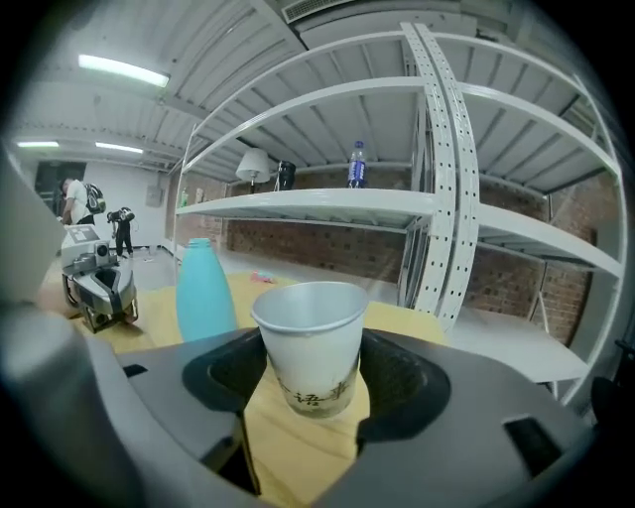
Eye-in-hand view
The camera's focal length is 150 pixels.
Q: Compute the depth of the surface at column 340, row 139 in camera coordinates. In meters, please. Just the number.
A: 0.700
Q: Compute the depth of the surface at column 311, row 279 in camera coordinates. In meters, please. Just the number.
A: 0.869
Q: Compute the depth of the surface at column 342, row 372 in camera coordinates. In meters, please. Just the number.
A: 0.071
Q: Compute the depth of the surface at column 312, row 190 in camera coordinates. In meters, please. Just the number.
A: 0.423
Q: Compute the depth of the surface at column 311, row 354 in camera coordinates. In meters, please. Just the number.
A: 0.063
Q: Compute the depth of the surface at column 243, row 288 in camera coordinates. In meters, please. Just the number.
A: 0.379
